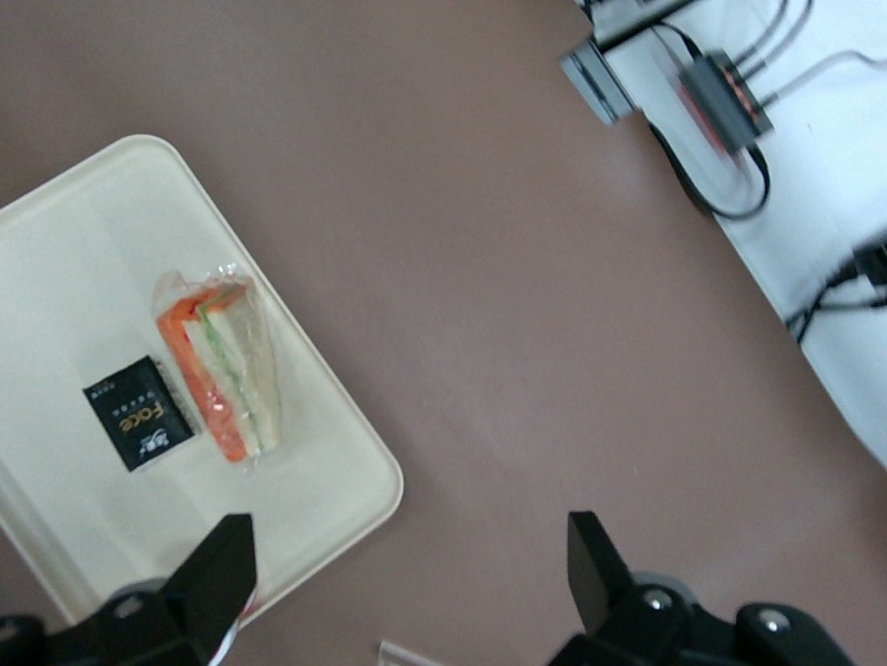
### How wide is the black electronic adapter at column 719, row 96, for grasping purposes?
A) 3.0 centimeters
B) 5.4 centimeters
B

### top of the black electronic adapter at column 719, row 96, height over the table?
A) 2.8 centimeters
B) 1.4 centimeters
A

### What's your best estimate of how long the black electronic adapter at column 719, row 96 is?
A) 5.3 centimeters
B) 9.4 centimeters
B

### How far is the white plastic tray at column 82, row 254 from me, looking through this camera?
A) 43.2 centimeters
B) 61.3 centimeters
A

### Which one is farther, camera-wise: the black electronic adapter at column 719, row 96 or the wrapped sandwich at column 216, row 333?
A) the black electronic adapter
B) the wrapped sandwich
A

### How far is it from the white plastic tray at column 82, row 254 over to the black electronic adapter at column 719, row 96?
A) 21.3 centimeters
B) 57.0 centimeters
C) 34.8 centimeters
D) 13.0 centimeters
B

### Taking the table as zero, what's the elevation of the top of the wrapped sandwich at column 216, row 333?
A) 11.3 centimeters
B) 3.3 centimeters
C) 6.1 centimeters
A

